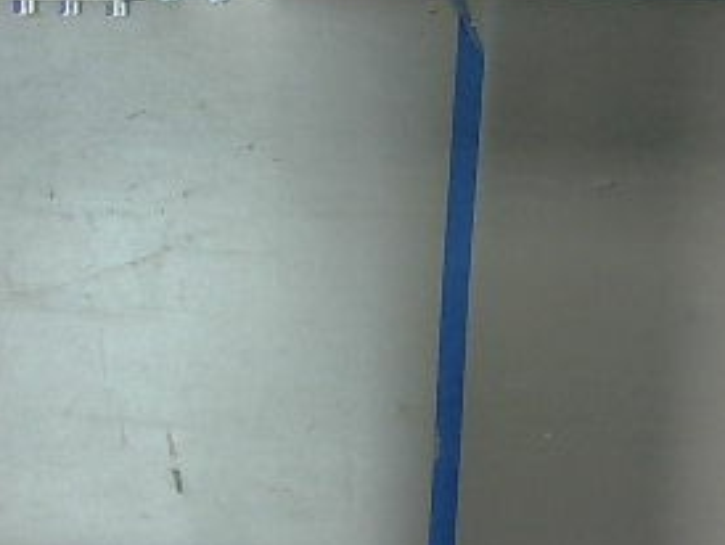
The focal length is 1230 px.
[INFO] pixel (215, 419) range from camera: 0.468 m.
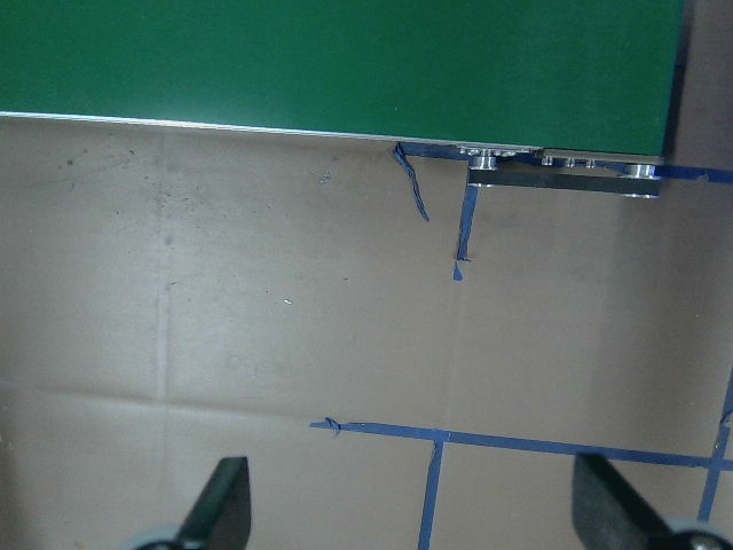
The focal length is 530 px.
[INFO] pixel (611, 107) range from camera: 0.343 m.
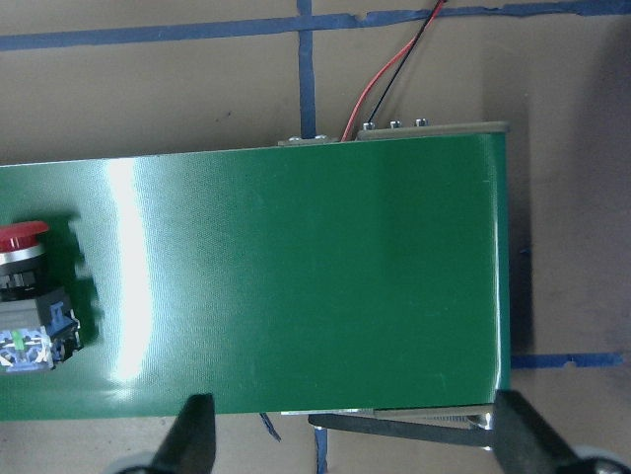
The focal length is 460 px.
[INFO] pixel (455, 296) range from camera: 0.254 m.
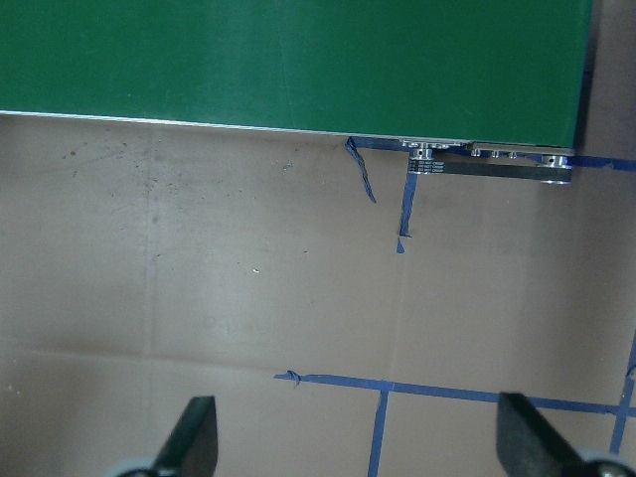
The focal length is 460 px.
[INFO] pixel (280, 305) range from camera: 0.463 m.
